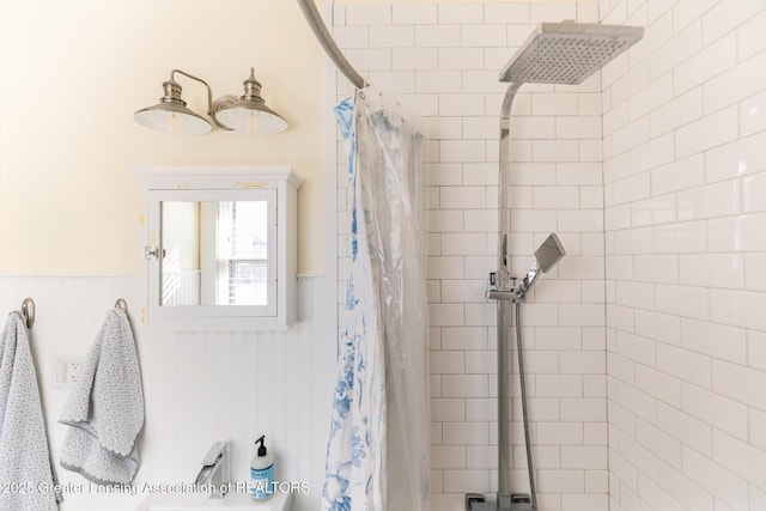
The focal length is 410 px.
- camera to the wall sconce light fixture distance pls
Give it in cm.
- It's about 121.3 centimetres away.
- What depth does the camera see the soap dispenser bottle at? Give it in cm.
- It's roughly 118.3 centimetres from the lens.
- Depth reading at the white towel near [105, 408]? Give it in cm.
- Roughly 119.8 centimetres.
